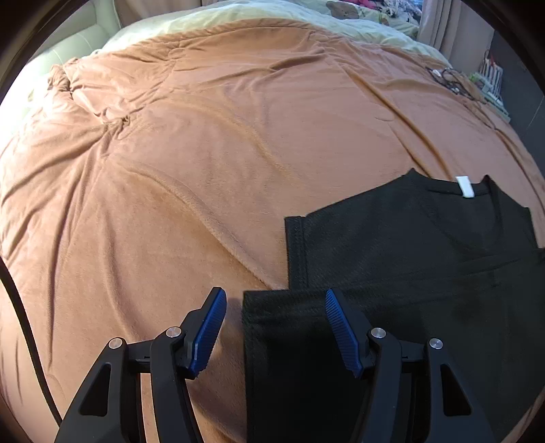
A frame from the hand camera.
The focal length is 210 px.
Am I right that the spot at pixel x=317, y=228 is closer to the camera than the spot at pixel x=354, y=169, or not? (yes/no)
yes
the depth at the spot at pixel x=370, y=133 (centimetres)? Roughly is fine.
20
For the log: distance between the spot at pixel x=165, y=114 and the spot at pixel x=317, y=228 (centimetres)? Roughly is fine.
26
